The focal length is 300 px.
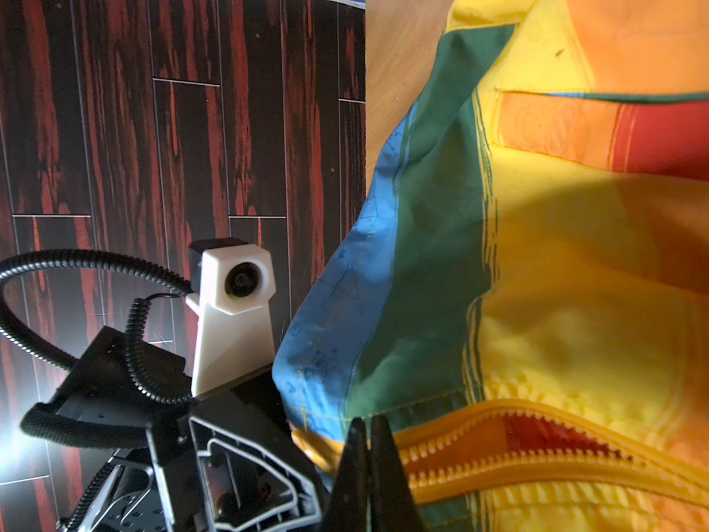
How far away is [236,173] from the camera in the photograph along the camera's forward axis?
0.59 metres

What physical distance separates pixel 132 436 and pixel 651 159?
0.29 meters

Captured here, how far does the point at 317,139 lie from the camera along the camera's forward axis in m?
0.62

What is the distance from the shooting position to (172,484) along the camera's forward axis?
147mm

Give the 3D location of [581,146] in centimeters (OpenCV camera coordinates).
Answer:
(9.7, -4.8, 12.3)

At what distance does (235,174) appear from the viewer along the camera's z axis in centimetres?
59.4

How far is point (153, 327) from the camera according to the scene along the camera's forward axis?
599mm

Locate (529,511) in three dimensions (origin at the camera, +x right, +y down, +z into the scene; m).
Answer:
(0.060, 0.078, 0.099)

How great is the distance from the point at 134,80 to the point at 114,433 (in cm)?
59.0

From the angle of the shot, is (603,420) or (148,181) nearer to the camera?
(603,420)

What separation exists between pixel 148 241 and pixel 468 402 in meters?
0.64

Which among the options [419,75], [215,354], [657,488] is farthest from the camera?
[419,75]

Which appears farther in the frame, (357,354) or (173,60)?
(173,60)

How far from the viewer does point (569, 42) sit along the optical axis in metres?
0.12

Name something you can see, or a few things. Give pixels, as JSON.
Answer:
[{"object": "yellow zipper", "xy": [531, 438]}]

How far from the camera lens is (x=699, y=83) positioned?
8.5 cm

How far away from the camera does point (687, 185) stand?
0.10 metres

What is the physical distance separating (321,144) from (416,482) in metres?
0.61
